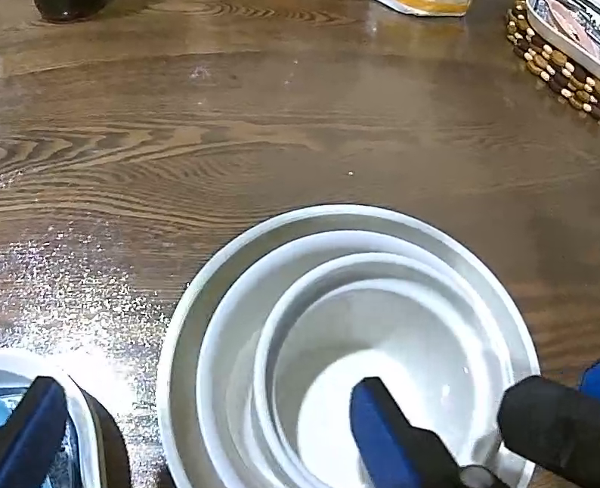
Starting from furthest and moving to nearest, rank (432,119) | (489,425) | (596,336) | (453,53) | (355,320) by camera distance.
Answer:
(453,53), (432,119), (596,336), (355,320), (489,425)

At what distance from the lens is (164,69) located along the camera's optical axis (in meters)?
0.299

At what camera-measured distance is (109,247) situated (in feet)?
0.720

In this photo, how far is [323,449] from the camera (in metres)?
0.167

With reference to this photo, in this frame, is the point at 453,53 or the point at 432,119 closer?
the point at 432,119

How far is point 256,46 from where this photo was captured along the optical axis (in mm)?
329

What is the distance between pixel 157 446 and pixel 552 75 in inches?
17.66

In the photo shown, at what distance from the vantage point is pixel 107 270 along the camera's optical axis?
0.213m

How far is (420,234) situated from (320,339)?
58 mm

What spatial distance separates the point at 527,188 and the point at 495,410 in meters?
0.201

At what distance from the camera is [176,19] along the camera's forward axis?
13.27 inches

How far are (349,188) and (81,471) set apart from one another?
0.202 m

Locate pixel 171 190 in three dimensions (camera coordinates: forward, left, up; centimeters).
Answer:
(24.5, 6.9, 3.0)

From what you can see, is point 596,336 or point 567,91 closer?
point 596,336

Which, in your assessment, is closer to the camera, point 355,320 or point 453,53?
point 355,320

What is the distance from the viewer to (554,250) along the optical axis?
0.276m

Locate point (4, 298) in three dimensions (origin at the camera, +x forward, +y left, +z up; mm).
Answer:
(194, 145, -26)

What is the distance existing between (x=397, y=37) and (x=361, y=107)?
0.376 ft

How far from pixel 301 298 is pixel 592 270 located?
24.4cm

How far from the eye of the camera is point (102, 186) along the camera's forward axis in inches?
9.41

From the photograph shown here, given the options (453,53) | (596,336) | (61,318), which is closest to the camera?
(61,318)

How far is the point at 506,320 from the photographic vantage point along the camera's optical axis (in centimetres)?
17.2

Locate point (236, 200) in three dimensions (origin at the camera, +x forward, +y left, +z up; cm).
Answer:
(24.8, 3.4, 2.3)
